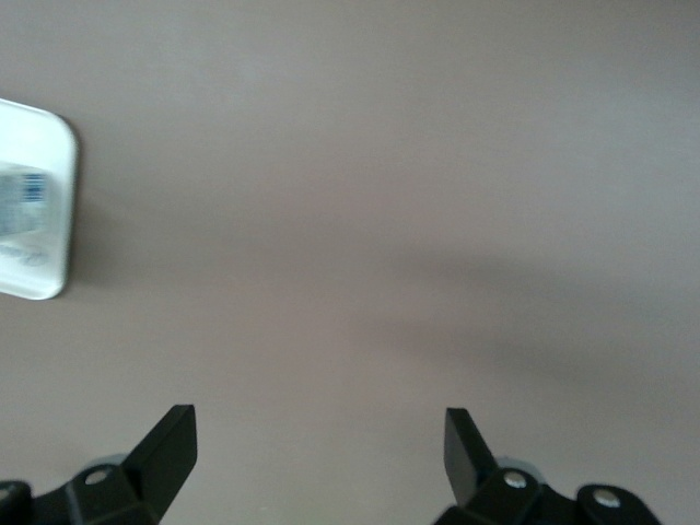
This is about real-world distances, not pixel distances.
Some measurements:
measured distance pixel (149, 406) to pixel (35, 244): 24.1 centimeters
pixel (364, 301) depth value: 49.8 centimeters
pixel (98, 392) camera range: 54.5 centimeters
